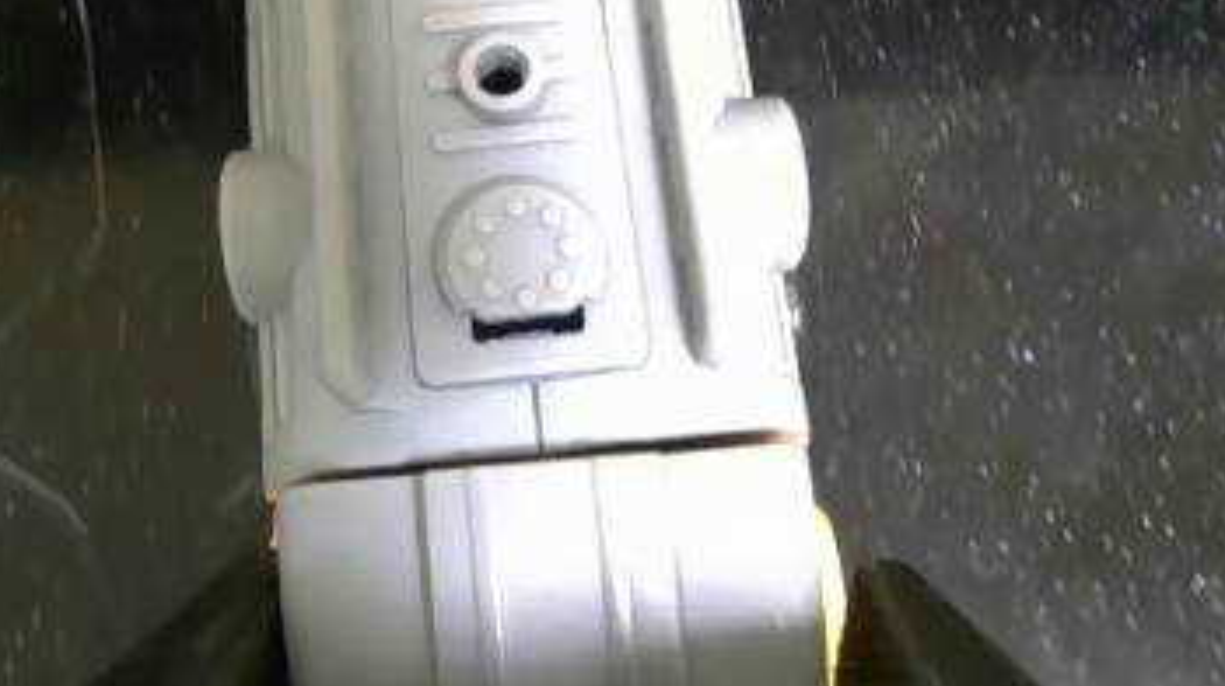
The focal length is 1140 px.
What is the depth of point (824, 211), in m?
0.16
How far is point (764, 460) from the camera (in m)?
0.08
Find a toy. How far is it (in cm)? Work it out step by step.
Location: (519, 281)
Opposite edges: (259, 396), (793, 351)
Size in pixels = √((793 − 259)² + (396 − 351)²) = 536 px
Actual size ≈ 4.1 cm
Distance from the camera = focal length × actual size ÷ size in pixels = 1140 × 4.1 ÷ 536 = 8.7 cm
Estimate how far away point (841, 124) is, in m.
0.17
